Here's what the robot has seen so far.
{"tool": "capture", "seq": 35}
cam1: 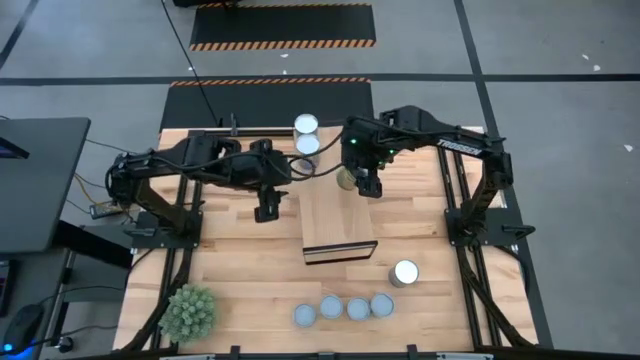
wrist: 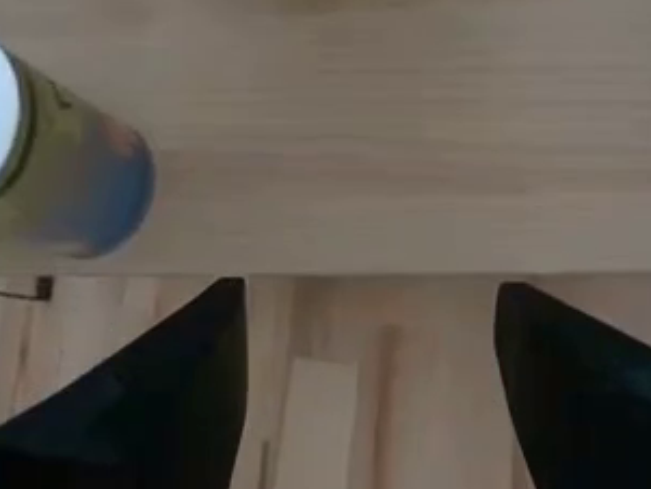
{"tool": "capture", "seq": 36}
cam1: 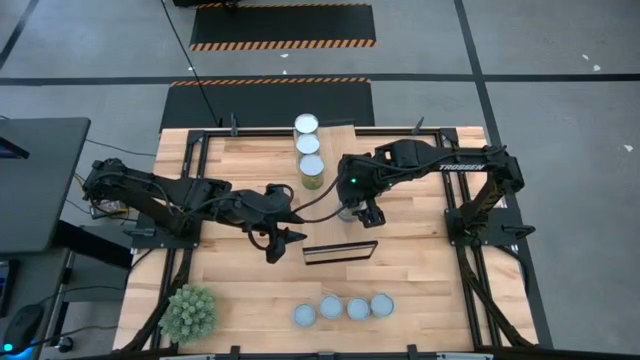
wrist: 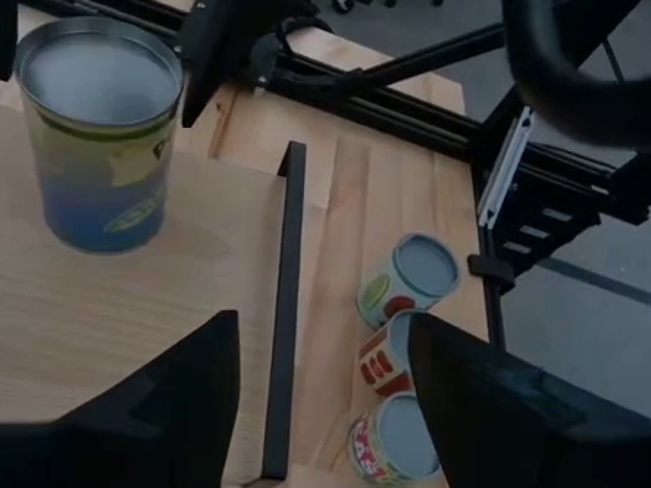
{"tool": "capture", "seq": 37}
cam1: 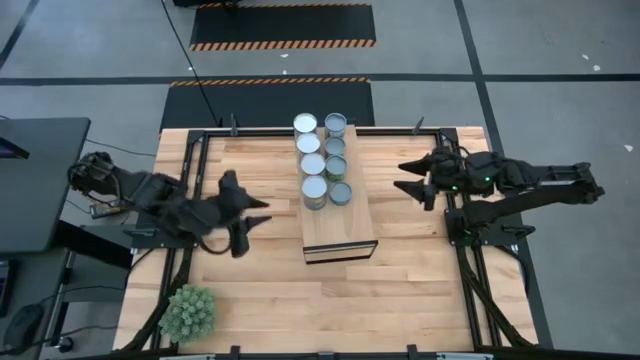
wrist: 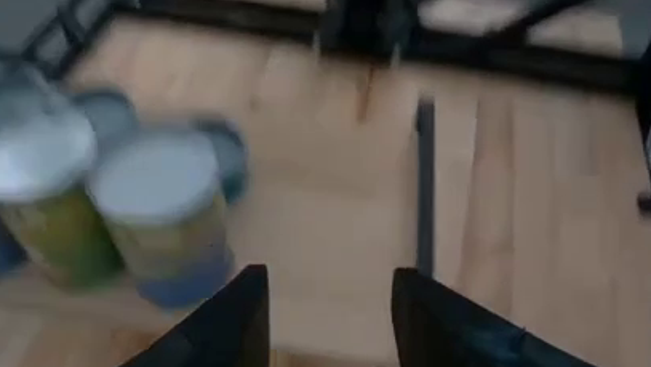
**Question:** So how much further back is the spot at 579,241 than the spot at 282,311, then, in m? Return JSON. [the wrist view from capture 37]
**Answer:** {"value_m": 0.231}

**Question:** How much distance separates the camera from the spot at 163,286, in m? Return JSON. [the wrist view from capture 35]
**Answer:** {"value_m": 0.466}

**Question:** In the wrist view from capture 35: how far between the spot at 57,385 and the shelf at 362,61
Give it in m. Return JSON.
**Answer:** {"value_m": 0.311}

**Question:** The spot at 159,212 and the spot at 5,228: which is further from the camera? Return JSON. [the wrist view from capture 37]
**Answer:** {"value": "spot at 5,228"}

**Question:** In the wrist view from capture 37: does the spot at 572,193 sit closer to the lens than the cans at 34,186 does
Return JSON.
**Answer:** {"value": false}

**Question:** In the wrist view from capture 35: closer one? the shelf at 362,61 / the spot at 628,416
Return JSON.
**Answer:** {"value": "spot at 628,416"}

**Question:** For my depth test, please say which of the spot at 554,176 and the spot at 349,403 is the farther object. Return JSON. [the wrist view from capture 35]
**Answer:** {"value": "spot at 349,403"}

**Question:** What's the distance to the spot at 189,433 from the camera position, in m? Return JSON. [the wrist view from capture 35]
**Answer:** {"value_m": 0.072}

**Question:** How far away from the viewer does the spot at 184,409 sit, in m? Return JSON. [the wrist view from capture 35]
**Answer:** {"value_m": 0.070}

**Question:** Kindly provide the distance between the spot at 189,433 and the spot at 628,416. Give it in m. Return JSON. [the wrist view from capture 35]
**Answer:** {"value_m": 0.044}

